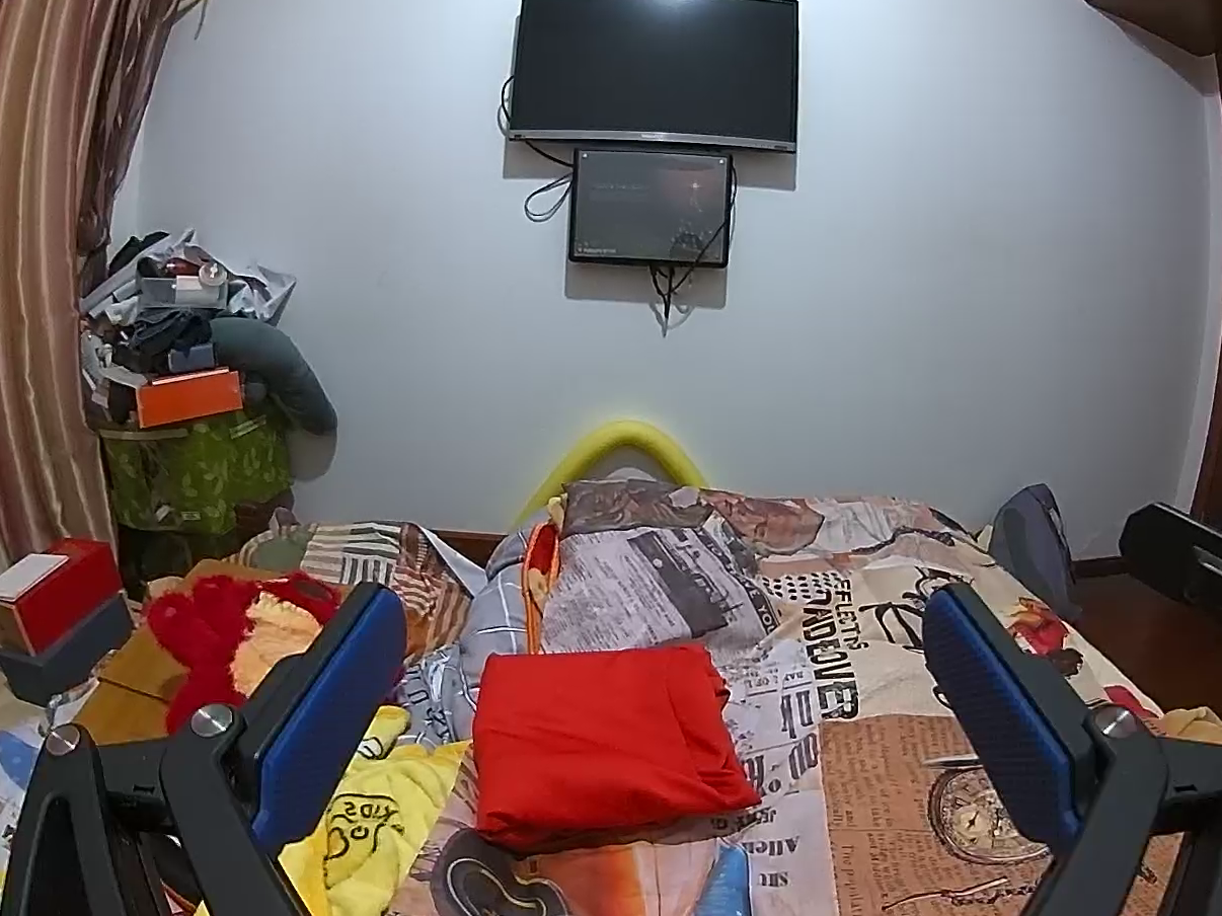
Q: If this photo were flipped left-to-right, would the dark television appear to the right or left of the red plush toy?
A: Left
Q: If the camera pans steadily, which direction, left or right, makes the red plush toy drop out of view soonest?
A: Right
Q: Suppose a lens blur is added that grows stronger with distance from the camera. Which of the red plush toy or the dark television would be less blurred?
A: The red plush toy
